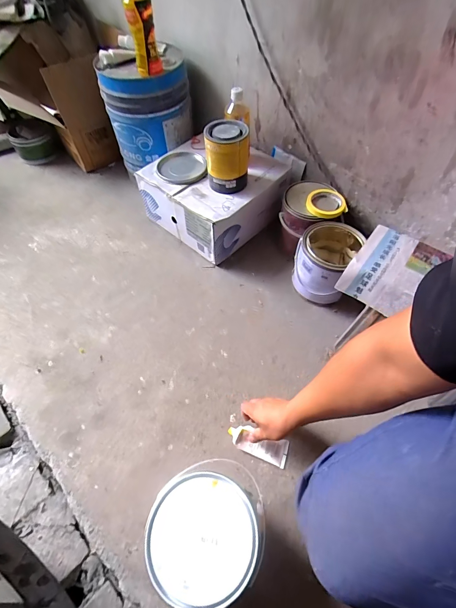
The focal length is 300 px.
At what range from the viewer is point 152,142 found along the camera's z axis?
96.8 centimetres

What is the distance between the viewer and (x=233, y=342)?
30.04 inches

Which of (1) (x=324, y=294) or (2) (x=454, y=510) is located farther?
(1) (x=324, y=294)

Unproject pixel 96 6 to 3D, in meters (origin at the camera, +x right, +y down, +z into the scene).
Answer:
(-0.467, -1.052, 1.070)

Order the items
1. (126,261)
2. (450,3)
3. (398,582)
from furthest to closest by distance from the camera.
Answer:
(126,261) > (450,3) > (398,582)

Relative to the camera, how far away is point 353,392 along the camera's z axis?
39.5cm

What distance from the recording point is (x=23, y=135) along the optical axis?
116.3 cm

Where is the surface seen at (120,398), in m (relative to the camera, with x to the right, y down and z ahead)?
(-0.245, 0.215, 0.686)

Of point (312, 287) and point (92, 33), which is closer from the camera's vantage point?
point (312, 287)

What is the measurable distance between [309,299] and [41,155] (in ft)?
3.854

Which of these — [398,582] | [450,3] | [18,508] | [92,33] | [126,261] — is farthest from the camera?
[92,33]

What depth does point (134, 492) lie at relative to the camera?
0.579 m

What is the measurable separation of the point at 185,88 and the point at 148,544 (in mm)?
1114

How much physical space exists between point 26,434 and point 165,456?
31.2cm

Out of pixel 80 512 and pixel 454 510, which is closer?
pixel 454 510

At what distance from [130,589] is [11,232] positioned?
102.5cm

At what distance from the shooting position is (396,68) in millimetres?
617

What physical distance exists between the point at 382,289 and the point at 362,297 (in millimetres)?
41

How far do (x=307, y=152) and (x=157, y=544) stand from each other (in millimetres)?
938

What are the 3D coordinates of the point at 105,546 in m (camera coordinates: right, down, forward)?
(-0.219, 0.434, 0.541)

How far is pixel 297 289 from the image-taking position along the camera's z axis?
826 millimetres

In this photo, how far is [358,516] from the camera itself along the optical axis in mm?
303

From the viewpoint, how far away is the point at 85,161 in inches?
45.60
